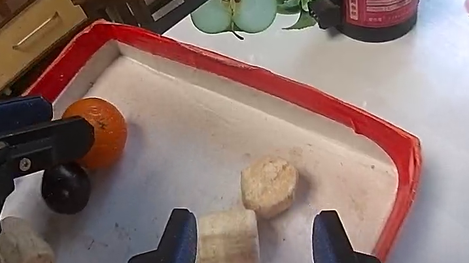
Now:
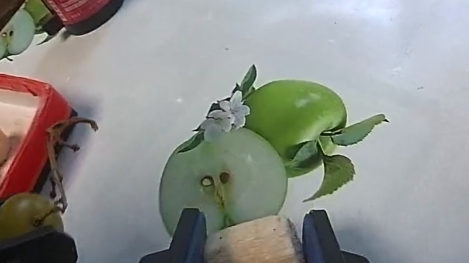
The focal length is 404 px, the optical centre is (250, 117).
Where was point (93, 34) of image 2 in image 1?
[388, 50]
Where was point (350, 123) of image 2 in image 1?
out of view
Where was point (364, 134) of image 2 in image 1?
out of view
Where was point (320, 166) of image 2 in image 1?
out of view
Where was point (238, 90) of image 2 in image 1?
out of view
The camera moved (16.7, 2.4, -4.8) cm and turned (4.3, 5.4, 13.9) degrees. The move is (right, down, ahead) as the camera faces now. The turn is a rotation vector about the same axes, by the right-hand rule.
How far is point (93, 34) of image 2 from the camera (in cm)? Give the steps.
Match in image 1: (388, 50)
Lens distortion: too large to triangulate
Estimated depth ≈ 28.2 cm
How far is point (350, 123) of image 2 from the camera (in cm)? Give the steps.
Match in image 1: out of view, so can't triangulate
Estimated depth ≈ 16.6 cm
